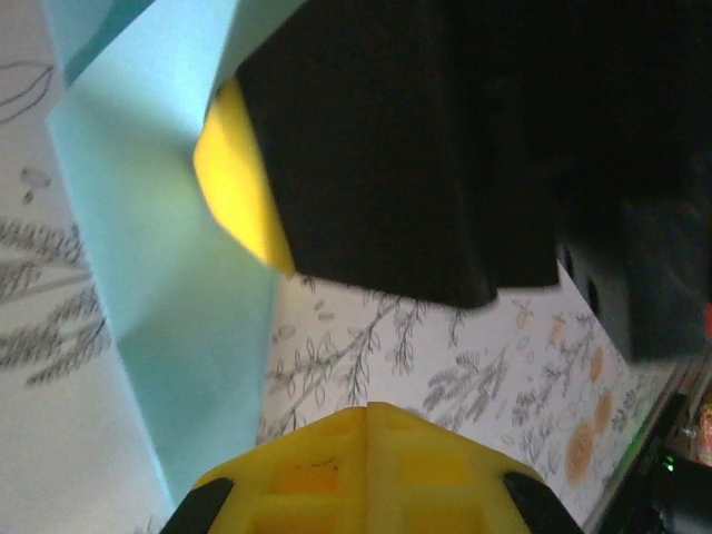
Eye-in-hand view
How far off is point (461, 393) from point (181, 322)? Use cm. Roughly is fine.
12 cm
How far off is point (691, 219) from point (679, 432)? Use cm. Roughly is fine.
45 cm
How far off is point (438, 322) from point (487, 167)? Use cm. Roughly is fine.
11 cm
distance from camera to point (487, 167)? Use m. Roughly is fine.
0.07 m
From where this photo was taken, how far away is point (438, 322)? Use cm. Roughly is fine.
17 cm
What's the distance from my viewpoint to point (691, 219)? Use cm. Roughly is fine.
5 cm
